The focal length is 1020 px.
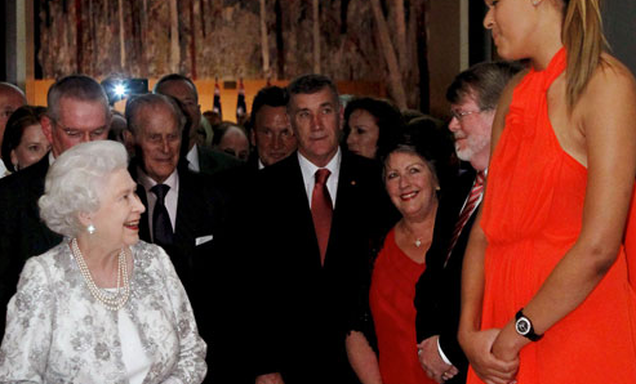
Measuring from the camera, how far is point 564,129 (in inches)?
86.7

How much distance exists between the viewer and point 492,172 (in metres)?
2.36

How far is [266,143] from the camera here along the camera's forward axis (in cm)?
539

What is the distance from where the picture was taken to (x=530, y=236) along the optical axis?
229cm

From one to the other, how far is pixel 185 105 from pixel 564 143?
372cm

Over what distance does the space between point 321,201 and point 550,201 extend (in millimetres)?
1847

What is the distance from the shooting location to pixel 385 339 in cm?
343

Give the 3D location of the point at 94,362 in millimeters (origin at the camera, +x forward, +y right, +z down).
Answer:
(2709, -592, 453)

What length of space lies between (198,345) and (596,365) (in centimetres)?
119

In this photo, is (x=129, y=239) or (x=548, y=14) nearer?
(x=548, y=14)

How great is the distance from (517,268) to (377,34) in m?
7.15

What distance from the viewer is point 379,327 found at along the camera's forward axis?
345cm

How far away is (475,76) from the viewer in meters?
2.99

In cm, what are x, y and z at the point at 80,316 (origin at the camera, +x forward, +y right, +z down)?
(272, -63, 33)

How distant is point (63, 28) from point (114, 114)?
13.3 ft

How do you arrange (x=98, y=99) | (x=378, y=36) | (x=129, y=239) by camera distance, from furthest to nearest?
(x=378, y=36) > (x=98, y=99) > (x=129, y=239)

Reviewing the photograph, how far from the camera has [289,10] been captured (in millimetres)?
9629

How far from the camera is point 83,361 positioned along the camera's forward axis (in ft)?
8.87

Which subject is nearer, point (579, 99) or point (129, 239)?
point (579, 99)

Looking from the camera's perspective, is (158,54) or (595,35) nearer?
(595,35)

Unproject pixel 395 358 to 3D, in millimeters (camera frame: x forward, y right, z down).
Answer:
(3394, 256, 553)

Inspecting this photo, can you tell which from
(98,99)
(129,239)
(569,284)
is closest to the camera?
(569,284)

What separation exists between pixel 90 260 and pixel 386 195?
1.47 metres
